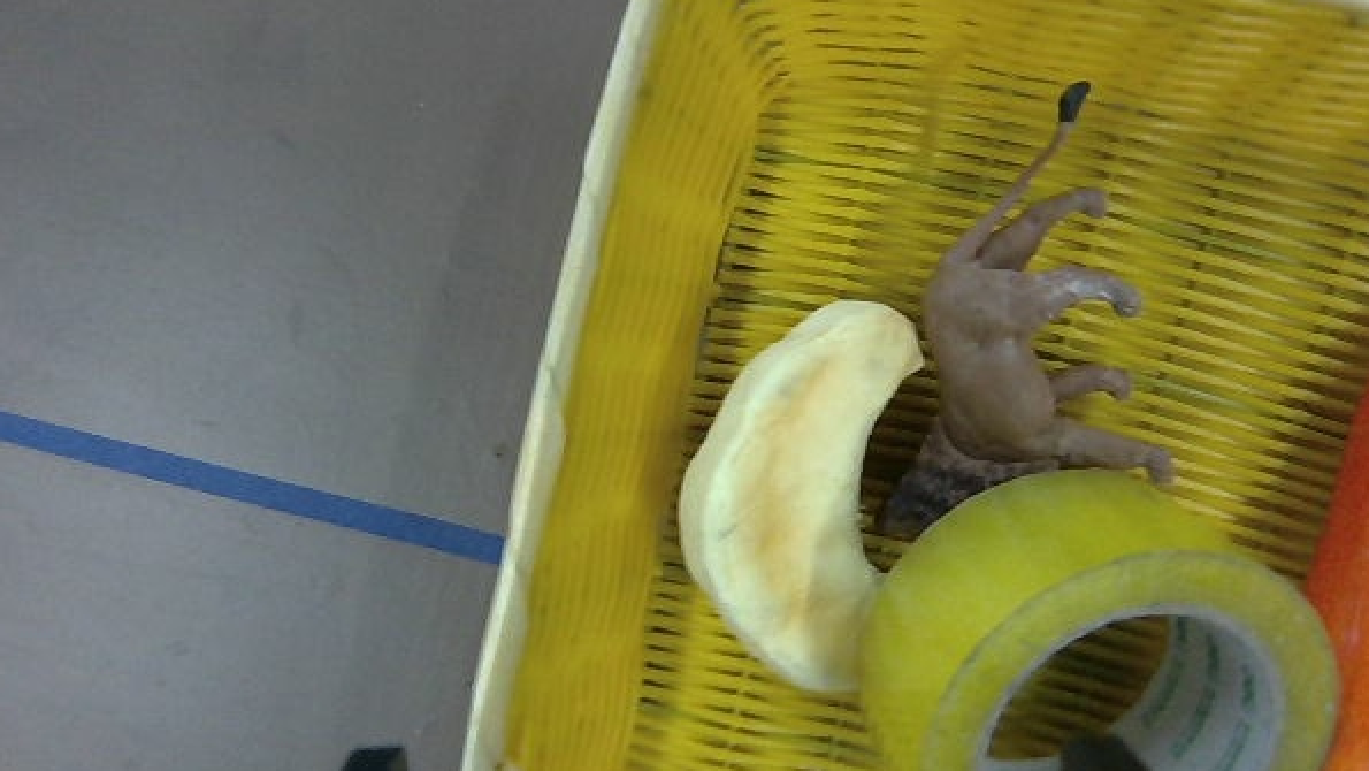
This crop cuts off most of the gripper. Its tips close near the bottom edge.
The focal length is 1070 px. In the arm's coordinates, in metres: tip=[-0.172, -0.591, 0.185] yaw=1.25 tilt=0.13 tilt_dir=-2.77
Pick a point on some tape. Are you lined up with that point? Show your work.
Tape: at (1054, 558)
Where the gripper would land: (738, 599)
Offset right in the image ≈ 0.075 m
Offset up in the image ≈ 0.014 m
Image right, in the arm's axes = (cos(yaw), sin(yaw)) = (cos(1.25), sin(1.25)) = (0.315, 0.949)
Image up, in the arm's axes = (-sin(yaw), cos(yaw)) = (-0.949, 0.315)
Move = offset right × image right + offset up × image up = 0.075 × (0.315, 0.949) + 0.014 × (-0.949, 0.315) = (0.010, 0.076) m
Goal = tip + move = (-0.172, -0.591) + (0.010, 0.076) = (-0.162, -0.515) m
Distance to move = √(0.010² + 0.076²) = 0.077 m
Lined up (within 0.02 m)? 0.077 ≥ 0.02, so no
